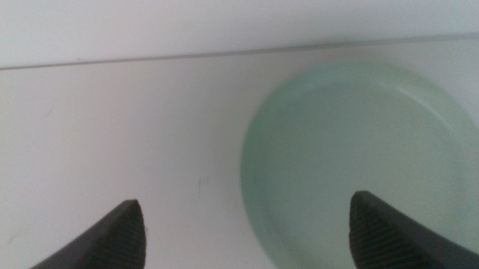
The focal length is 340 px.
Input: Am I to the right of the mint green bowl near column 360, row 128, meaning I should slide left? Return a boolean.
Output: false
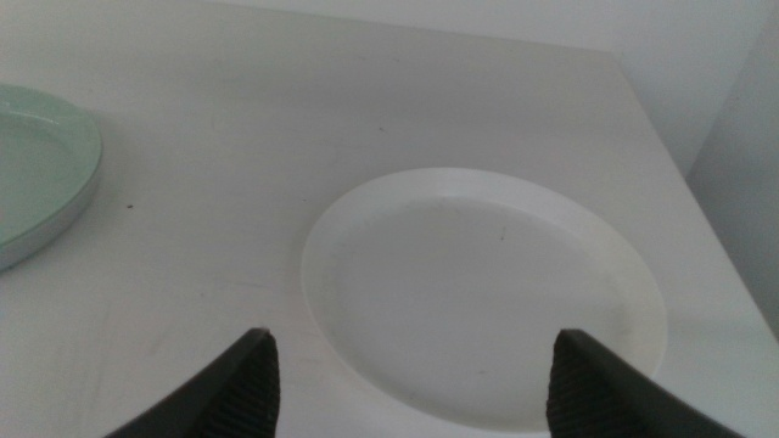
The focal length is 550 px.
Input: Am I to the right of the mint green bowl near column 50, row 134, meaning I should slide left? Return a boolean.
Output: true
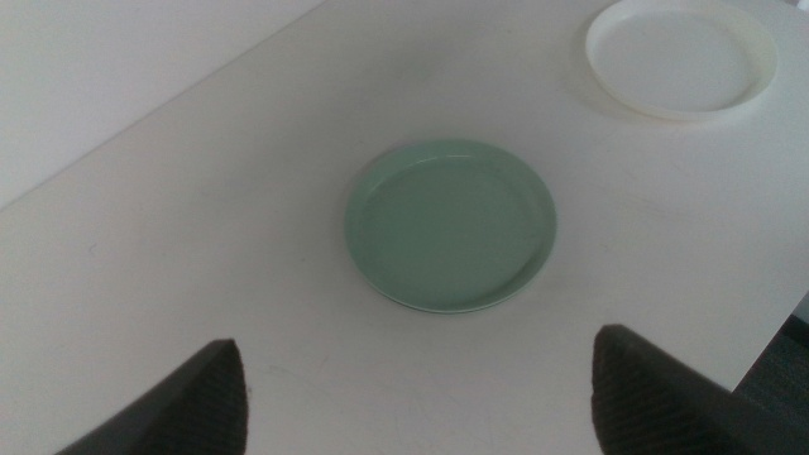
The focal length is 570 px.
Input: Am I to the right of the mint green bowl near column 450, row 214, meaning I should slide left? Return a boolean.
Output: false
